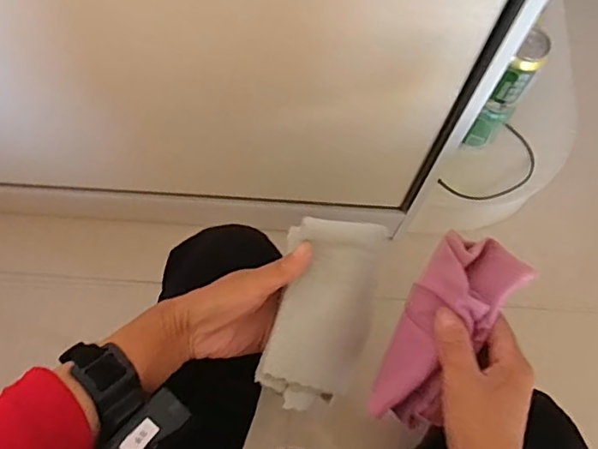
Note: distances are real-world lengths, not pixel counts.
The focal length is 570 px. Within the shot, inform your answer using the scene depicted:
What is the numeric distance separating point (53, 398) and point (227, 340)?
5.32 inches

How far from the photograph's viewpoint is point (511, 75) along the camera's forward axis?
29.69 inches

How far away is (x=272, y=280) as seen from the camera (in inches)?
17.36

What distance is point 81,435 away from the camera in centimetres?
37.9

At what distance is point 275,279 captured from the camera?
17.39 inches

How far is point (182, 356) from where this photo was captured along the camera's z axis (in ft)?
1.446

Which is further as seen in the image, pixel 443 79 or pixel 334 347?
pixel 443 79

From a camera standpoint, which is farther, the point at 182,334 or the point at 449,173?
the point at 449,173

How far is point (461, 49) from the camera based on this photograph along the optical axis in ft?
1.695

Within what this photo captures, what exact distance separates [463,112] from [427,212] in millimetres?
328

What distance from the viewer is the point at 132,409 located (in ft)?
1.323

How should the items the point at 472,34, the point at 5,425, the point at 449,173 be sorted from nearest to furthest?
the point at 5,425
the point at 472,34
the point at 449,173

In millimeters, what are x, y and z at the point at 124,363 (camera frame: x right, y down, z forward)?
(-125, 100, 405)

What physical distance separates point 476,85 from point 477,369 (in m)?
0.306

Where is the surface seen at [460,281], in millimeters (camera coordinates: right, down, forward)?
(114, 40, 399)

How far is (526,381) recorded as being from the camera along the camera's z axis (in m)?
0.373

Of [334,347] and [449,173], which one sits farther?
[449,173]

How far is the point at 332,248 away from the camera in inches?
17.48

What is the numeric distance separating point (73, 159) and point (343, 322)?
1.793 feet

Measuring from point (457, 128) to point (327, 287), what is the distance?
0.976 ft

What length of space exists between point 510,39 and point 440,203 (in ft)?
1.430

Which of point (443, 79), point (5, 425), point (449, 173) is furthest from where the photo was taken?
point (449, 173)

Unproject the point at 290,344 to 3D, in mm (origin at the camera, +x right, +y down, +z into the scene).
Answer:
(-6, 92, 437)
